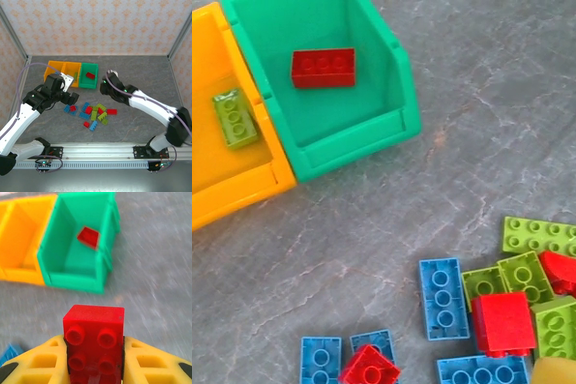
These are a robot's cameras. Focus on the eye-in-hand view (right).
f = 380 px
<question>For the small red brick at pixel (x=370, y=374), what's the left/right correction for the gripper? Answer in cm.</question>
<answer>right: 2</answer>
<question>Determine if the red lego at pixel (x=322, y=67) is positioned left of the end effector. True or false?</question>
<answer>true</answer>
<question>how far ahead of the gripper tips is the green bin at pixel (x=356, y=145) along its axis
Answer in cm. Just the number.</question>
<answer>26</answer>
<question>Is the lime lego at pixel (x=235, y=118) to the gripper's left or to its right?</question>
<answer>left</answer>
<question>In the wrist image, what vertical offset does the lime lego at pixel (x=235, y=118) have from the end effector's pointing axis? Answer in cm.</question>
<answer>up: 1</answer>
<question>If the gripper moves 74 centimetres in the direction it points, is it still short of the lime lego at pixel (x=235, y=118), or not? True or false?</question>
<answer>false</answer>
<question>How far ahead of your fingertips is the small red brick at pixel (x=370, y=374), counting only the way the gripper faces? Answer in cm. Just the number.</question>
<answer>13</answer>
